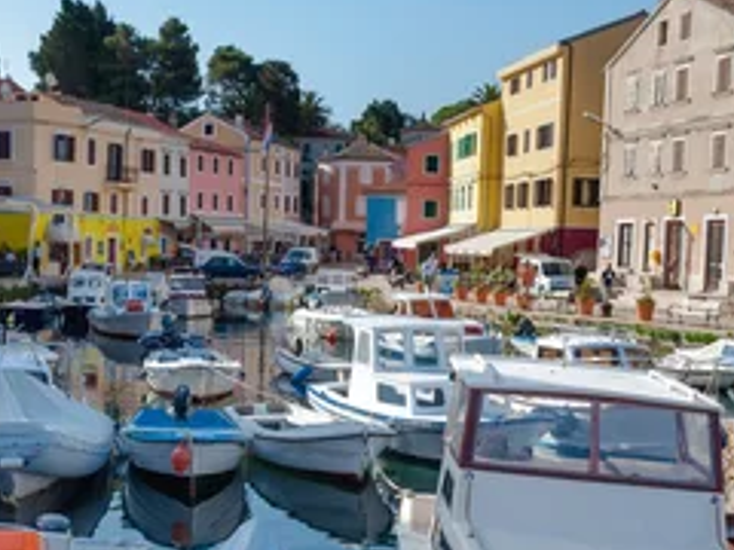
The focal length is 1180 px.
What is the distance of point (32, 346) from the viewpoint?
28.2 m

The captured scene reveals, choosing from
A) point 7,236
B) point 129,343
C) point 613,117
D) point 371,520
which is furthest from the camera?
point 7,236

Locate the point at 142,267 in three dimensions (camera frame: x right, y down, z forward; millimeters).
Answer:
(-13775, -435, 71710)

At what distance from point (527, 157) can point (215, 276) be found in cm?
1729

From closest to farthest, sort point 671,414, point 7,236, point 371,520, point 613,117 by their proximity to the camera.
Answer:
point 671,414, point 371,520, point 613,117, point 7,236

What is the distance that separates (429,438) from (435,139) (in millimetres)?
58837

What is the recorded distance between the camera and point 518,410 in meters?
9.47

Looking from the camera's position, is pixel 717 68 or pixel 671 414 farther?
pixel 717 68

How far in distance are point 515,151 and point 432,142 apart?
17.6 m

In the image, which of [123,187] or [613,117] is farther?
[123,187]

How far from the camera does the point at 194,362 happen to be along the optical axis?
1057 inches

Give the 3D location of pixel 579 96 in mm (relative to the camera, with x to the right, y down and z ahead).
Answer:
(9451, -7923, 54201)

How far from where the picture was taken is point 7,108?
6575cm

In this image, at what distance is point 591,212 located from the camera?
54.6 meters

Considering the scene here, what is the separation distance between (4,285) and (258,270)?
19.3 m

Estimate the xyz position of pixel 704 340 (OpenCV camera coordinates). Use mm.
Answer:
(9201, 1838, 32704)

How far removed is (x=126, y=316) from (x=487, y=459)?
110ft

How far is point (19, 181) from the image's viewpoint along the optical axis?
6614 cm

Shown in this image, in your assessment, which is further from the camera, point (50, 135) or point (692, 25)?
point (50, 135)

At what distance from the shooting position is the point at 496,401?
9.53 metres

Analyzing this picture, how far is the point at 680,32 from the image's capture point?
45.7 meters

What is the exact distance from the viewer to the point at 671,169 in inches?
1808

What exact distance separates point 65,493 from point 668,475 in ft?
36.6
